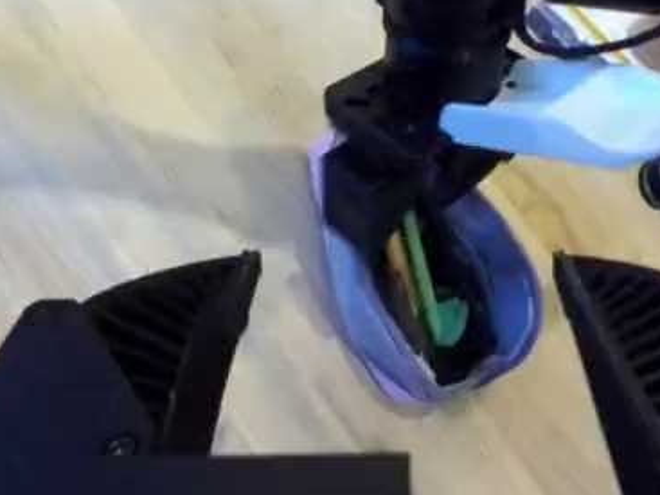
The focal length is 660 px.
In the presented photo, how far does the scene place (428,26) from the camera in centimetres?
27.1

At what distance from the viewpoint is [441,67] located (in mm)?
283

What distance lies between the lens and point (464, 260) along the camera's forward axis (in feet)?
1.519

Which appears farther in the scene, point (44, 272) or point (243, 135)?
point (243, 135)

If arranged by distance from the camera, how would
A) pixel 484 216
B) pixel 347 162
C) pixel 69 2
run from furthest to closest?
pixel 69 2 > pixel 484 216 > pixel 347 162

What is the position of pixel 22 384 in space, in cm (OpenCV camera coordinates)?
(-5.5, 2.5, 12.8)

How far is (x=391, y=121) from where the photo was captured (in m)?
0.302

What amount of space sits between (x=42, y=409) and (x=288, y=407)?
1.112 ft

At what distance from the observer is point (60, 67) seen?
19.03 inches

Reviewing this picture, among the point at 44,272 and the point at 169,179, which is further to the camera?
the point at 169,179

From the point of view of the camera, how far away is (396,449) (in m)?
0.460

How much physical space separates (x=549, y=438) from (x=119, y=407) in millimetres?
437

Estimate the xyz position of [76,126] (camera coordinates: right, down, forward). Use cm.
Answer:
(-17.4, -8.4, 47.3)

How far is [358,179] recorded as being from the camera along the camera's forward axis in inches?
12.31

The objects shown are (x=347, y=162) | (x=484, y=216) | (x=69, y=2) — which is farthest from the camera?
(x=69, y=2)

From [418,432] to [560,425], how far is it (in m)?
0.117

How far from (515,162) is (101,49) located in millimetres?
343

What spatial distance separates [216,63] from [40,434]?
438 mm

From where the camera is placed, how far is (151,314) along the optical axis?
152 millimetres

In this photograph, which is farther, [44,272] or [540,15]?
[540,15]

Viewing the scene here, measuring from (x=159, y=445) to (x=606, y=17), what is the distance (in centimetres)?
62.3

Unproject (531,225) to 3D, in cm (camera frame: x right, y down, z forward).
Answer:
(17.2, -1.8, 54.6)

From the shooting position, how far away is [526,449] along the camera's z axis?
0.483 metres
